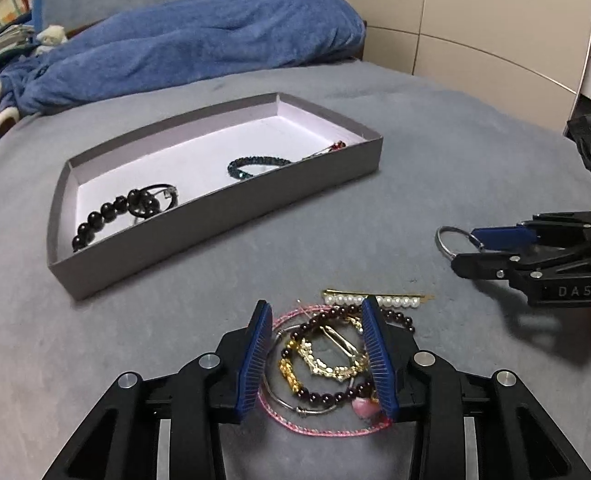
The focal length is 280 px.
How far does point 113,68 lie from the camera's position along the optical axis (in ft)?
2.058

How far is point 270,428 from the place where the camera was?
0.104 metres

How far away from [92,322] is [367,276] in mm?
178

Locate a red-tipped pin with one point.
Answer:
(336, 146)

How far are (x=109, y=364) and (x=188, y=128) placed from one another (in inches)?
10.98

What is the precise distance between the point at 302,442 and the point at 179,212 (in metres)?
0.142

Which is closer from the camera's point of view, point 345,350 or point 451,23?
point 345,350

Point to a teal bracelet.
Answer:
(254, 162)

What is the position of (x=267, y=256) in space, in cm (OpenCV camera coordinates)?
(-1.8, 1.0, 18.3)

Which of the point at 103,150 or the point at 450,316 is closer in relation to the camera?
the point at 450,316

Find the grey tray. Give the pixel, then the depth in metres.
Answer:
(226, 214), 0.188 metres

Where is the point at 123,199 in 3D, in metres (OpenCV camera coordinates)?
(-0.151, -0.035, 0.212)

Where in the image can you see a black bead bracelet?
[102,214]

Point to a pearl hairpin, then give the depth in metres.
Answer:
(396, 301), 0.152 metres

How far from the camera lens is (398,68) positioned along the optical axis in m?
1.364

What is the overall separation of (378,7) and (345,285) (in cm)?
187.1

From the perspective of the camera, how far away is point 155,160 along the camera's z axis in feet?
0.927

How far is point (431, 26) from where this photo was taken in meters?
1.031

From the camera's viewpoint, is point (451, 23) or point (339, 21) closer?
point (339, 21)

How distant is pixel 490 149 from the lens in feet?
1.151

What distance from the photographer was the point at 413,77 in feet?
2.427

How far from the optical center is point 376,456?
0.092 m

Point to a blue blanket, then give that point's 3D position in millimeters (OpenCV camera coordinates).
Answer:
(190, 45), at (-351, -616, 700)
